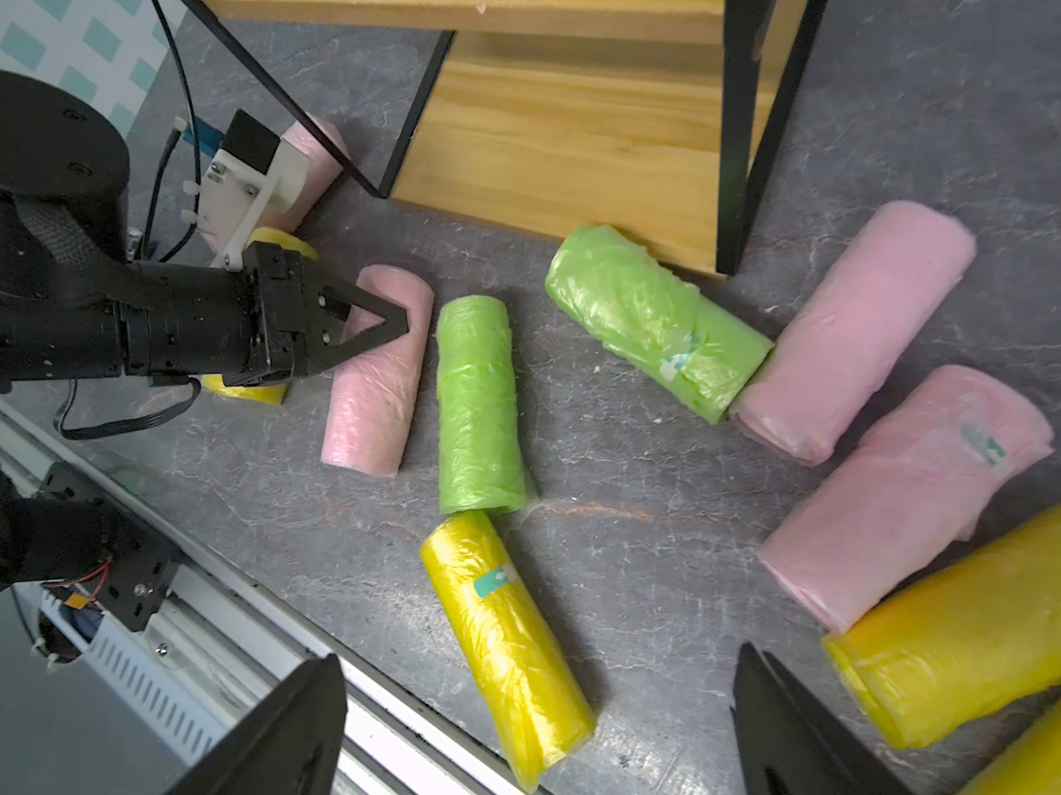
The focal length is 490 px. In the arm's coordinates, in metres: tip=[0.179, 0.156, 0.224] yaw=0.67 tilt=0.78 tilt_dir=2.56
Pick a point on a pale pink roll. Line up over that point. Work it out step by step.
Pale pink roll: pixel (930, 463)
Going straight down, the gripper lands at: (642, 608)
Error right in the picture ≈ 0.138 m
Error up in the picture ≈ 0.067 m
Picture right, in the arm's axes = (cos(yaw), sin(yaw)) = (cos(0.67), sin(0.67)) = (0.784, 0.621)
Picture up, in the arm's axes = (-sin(yaw), cos(yaw)) = (-0.621, 0.784)
Move = error right × picture right + error up × picture up = 0.138 × (0.784, 0.621) + 0.067 × (-0.621, 0.784) = (0.067, 0.138) m
New position = tip + move = (0.179, 0.156) + (0.067, 0.138) = (0.246, 0.294) m
Length of the move = √(0.067² + 0.138²) = 0.153 m
Lined up already (within 0.02 m)? 0.153 ≥ 0.02, so no
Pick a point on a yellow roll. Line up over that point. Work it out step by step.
Yellow roll: pixel (544, 719)
Going straight down, the gripper lands at: (642, 608)
Error right in the picture ≈ -0.050 m
Error up in the picture ≈ -0.050 m
Picture right, in the arm's axes = (cos(yaw), sin(yaw)) = (cos(0.67), sin(0.67)) = (0.784, 0.621)
Picture up, in the arm's axes = (-sin(yaw), cos(yaw)) = (-0.621, 0.784)
Move = error right × picture right + error up × picture up = -0.050 × (0.784, 0.621) + (-0.050) × (-0.621, 0.784) = (-0.008, -0.070) m
New position = tip + move = (0.179, 0.156) + (-0.008, -0.070) = (0.171, 0.086) m
Length of the move = √((-0.008)² + (-0.070)²) = 0.070 m
Lined up already (within 0.02 m)? 0.070 ≥ 0.02, so no
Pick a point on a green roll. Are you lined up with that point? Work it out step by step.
Green roll: pixel (636, 305)
Going straight down, the gripper lands at: (642, 608)
Error right in the picture ≈ 0.010 m
Error up in the picture ≈ 0.162 m
Picture right, in the arm's axes = (cos(yaw), sin(yaw)) = (cos(0.67), sin(0.67)) = (0.784, 0.621)
Picture up, in the arm's axes = (-sin(yaw), cos(yaw)) = (-0.621, 0.784)
Move = error right × picture right + error up × picture up = 0.010 × (0.784, 0.621) + 0.162 × (-0.621, 0.784) = (-0.093, 0.133) m
New position = tip + move = (0.179, 0.156) + (-0.093, 0.133) = (0.086, 0.289) m
Length of the move = √((-0.093)² + 0.133²) = 0.162 m
Lined up (within 0.02 m)? 0.162 ≥ 0.02, so no
